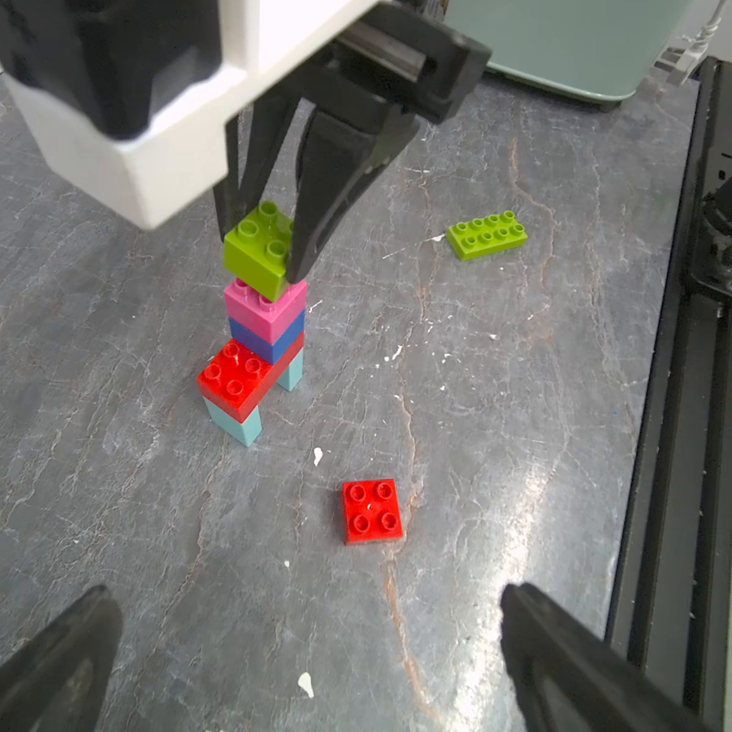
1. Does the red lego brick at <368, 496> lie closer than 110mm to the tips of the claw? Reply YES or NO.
NO
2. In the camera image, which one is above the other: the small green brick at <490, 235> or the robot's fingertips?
the small green brick at <490, 235>
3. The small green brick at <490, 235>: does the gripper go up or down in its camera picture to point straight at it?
up
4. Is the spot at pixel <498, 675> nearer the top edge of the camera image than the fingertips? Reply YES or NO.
NO
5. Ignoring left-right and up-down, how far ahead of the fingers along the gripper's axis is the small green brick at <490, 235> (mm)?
303mm
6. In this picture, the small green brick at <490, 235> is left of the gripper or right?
right
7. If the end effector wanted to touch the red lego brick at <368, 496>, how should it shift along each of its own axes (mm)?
right by 35mm, down by 85mm and forward by 123mm
